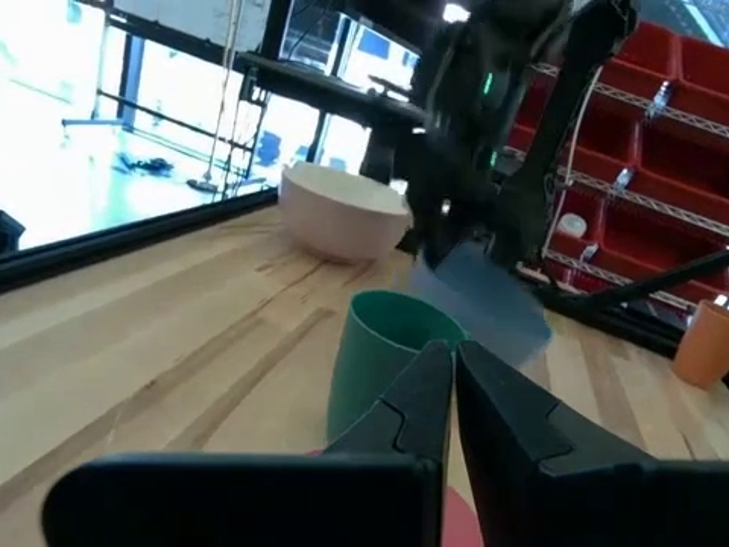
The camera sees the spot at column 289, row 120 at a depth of 339.5 centimetres.
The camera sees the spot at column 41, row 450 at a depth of 27.5 centimetres.
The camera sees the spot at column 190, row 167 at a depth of 360.0 centimetres.
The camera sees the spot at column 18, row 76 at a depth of 374.7 centimetres.
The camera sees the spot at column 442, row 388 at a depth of 7.8 centimetres.
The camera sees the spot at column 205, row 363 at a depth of 37.9 centimetres.
